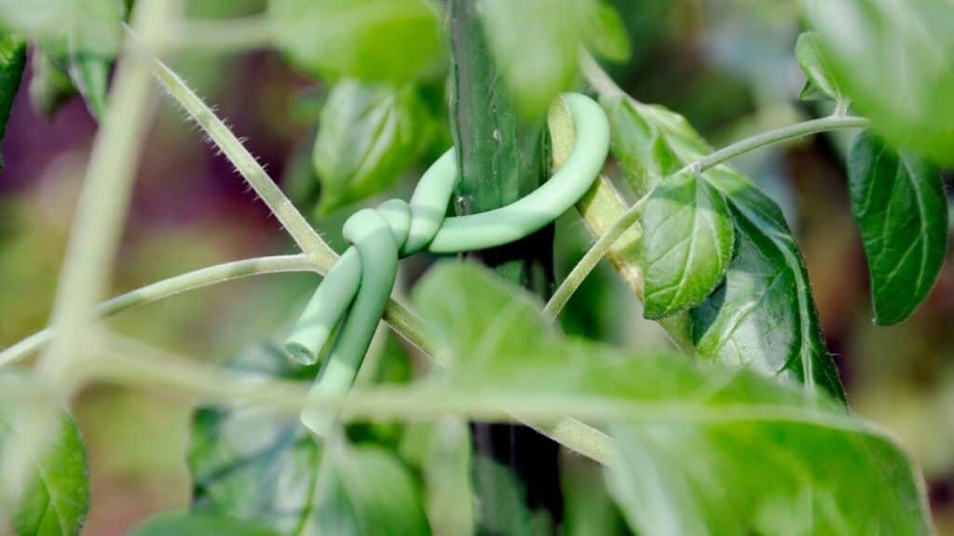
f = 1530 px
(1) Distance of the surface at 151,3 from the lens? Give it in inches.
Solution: 9.4 in, roughly.
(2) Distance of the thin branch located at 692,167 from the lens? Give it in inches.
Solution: 12.2 in, roughly.
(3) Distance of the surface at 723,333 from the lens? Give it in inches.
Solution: 13.1 in, roughly.
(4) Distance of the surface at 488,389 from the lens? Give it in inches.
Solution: 9.1 in, roughly.
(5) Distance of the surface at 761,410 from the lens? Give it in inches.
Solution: 9.3 in, roughly.
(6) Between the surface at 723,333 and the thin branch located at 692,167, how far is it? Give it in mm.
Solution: roughly 42 mm
